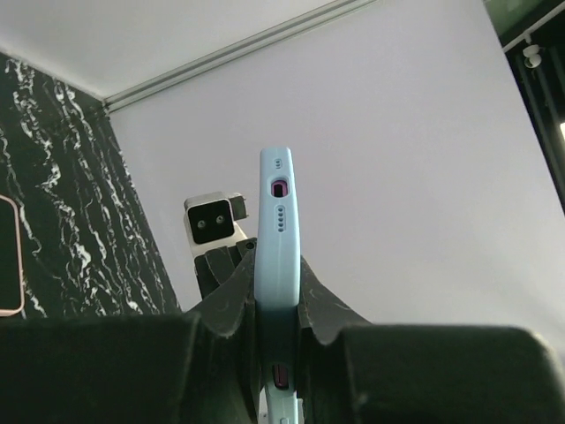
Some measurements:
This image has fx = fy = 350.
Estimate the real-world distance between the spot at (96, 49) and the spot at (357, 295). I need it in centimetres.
Somewhere around 79.2 centimetres.

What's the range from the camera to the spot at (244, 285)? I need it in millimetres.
The depth is 103 millimetres.

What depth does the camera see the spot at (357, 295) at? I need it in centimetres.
Somewhere near 86.4 centimetres.

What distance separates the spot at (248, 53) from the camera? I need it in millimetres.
It's roughly 857 millimetres from the lens.

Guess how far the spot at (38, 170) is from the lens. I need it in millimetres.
That's 537 millimetres.

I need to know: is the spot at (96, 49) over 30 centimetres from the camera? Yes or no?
yes

